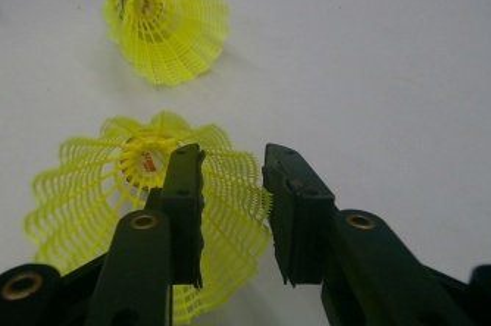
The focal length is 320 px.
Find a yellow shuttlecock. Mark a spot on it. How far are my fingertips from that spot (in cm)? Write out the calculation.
Where the fingertips would meet: pixel (230, 168), depth ≈ 11.2 cm
Yellow shuttlecock: pixel (165, 9), depth ≈ 20.7 cm
Ahead = object depth − fingertip depth = 20.7 − 11.2 = 9.5 cm
Right of the fingertips ≈ -3.5 cm
Down from the fingertips ≈ -9.8 cm
Distance = √(ahead² + right² + down²) = √(9.5² + (-3.5)² + (-9.8)²) = 14.1 cm
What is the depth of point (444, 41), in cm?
22.6
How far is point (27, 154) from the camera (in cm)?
16.3
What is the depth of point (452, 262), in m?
0.129
